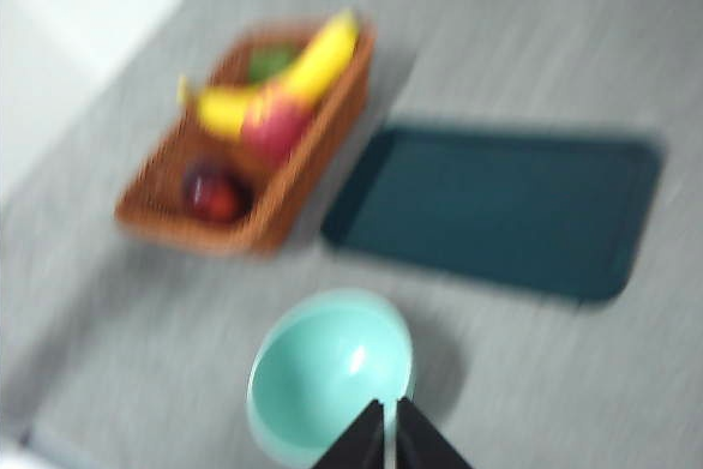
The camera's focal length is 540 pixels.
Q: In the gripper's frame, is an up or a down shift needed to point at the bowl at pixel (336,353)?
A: To aim directly at the bowl at pixel (336,353), the end effector must shift, in its own frame, down.
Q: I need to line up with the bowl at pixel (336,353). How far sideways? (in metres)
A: Probably 0.040 m left.
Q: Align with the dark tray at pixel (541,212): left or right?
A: Should be right.
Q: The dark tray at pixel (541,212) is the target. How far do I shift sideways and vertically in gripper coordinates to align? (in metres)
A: It's 0.122 m right and 0.029 m down in the gripper's frame.
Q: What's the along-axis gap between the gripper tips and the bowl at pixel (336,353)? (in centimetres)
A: Approx. 27.2 cm.
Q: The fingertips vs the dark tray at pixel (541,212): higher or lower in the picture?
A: The fingertips are lower in the picture.
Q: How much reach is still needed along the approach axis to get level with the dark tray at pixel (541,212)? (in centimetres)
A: Roughly 31.7 cm.
